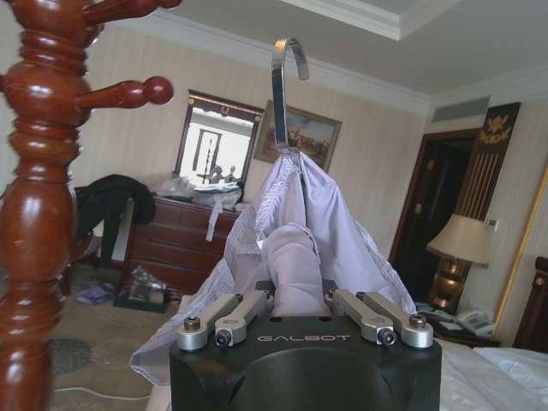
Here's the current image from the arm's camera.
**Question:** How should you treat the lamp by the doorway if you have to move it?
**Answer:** Hold it by its base, not the shade.

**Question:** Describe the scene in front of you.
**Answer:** You are in a room with patterned pale walls, a dark red-brown chest of drawers with a mirror, and a framed picture. Your gripper is holding pale lilac fabric, with a curved metal hook rising above it. A turned wooden post stands on the left, and a lamp and white bedding are on the right.

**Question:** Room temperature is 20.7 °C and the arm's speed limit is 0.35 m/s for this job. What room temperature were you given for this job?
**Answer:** 20.7 °C

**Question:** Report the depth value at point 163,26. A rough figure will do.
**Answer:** 316 cm

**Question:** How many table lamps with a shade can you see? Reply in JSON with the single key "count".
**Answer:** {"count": 1}

